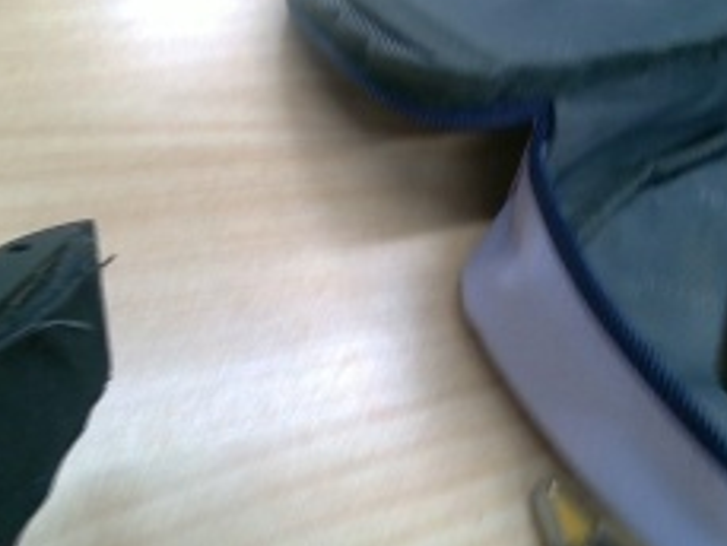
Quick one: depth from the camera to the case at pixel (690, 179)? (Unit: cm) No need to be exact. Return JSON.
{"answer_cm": 22}

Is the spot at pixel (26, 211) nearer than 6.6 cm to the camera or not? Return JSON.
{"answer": false}

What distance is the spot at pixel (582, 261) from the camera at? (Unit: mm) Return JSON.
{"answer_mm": 146}

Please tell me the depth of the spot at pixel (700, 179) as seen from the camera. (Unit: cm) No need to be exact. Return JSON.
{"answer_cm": 23}

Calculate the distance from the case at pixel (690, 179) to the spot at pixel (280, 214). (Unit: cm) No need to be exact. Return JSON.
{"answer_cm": 14}

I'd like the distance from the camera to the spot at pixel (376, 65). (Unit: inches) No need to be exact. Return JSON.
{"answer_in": 7}

